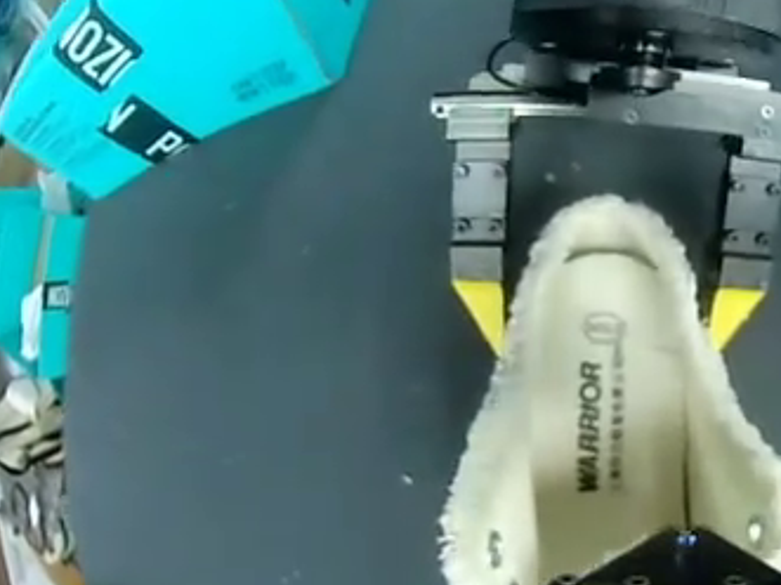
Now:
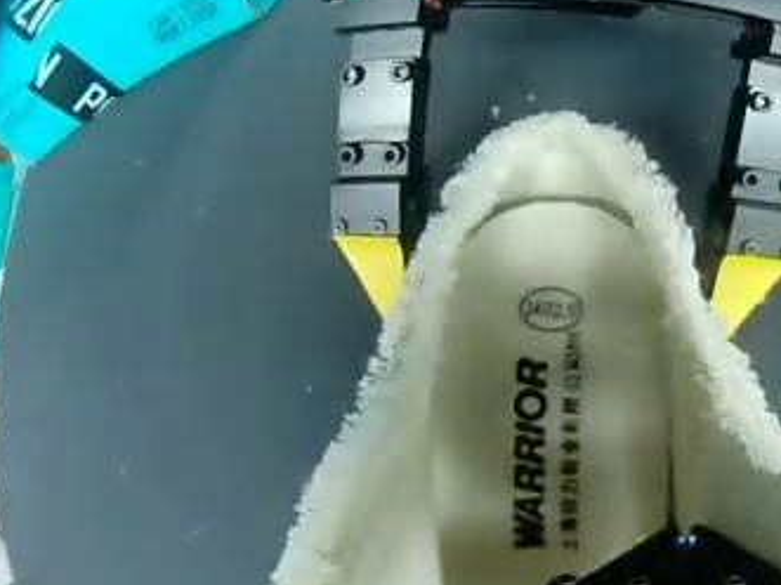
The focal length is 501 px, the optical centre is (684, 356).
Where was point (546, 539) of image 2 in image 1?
[599, 485]
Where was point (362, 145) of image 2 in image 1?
[470, 220]
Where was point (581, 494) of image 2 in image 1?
[624, 453]
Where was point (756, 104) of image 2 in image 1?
[735, 187]
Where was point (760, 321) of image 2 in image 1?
[748, 333]
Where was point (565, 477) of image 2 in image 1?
[613, 441]
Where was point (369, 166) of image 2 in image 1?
[476, 234]
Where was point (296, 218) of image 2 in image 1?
[395, 261]
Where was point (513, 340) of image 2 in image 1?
[578, 349]
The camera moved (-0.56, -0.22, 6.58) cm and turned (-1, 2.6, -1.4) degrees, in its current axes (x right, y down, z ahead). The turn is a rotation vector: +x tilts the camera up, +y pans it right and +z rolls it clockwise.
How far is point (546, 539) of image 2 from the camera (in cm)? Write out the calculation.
Match in image 1: (599, 485)
Lens distortion: too large to triangulate
Depth by eye ≈ 12.8 cm
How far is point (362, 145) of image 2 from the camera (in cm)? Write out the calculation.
Match in image 1: (470, 220)
Lens distortion: too large to triangulate
Depth by eye ≈ 9.4 cm
